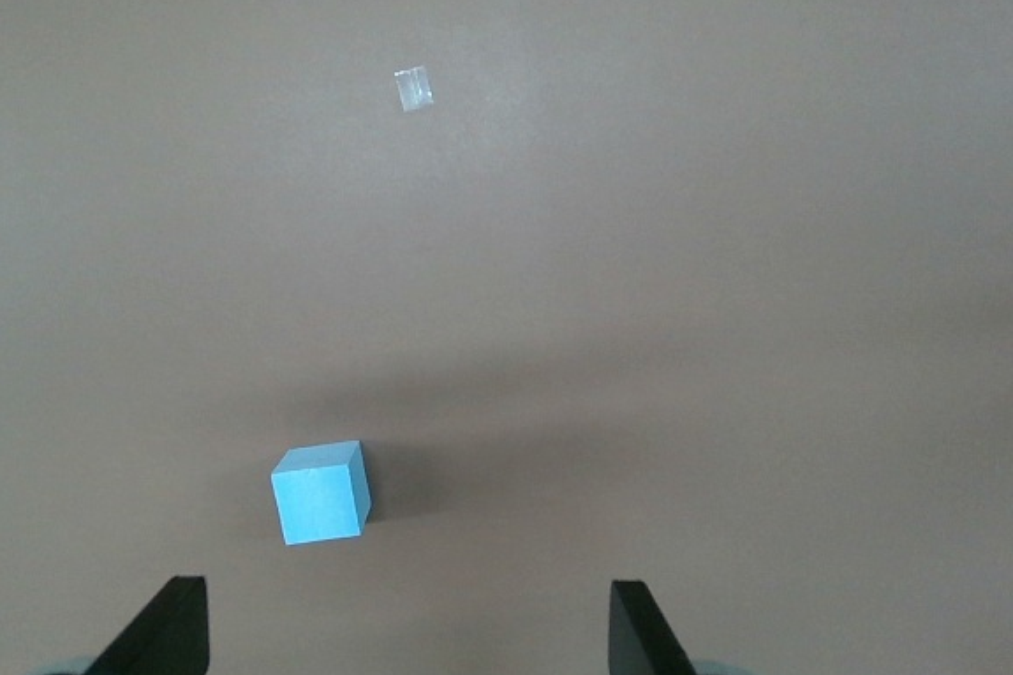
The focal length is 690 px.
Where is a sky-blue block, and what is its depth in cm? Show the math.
Pixel: (321, 494)
Opposite edges: (315, 447), (327, 538)
Apparent size = sqrt((327 - 315)^2 + (538 - 447)^2) = 92 px
Physical size ≈ 7.3 cm
Distance = focal length * physical size / apparent size = 690 * 7.3 / 92 = 54.8 cm
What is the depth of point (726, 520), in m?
0.595
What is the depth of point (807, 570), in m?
0.604
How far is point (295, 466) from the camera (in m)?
0.542
